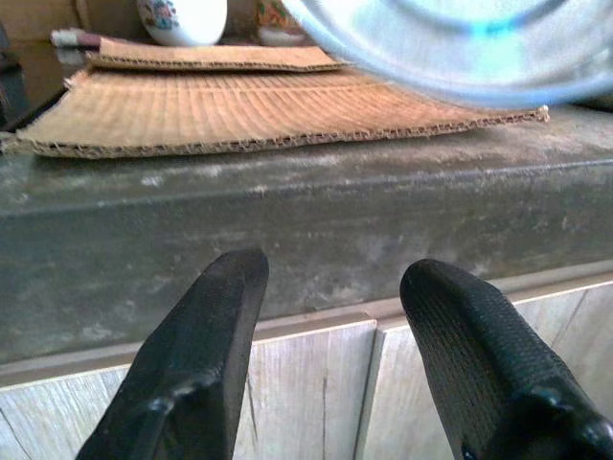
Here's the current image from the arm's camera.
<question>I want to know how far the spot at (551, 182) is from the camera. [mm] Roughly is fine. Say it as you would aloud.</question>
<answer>two hundred seven millimetres</answer>
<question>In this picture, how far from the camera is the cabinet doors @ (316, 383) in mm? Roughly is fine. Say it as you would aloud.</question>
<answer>two hundred forty-one millimetres</answer>
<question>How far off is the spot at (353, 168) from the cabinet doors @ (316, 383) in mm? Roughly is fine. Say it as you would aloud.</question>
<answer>one hundred thirty-eight millimetres</answer>
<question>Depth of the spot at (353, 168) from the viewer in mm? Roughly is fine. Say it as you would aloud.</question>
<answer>one hundred eighty-one millimetres</answer>
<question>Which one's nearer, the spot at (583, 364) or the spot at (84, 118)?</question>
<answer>the spot at (84, 118)</answer>
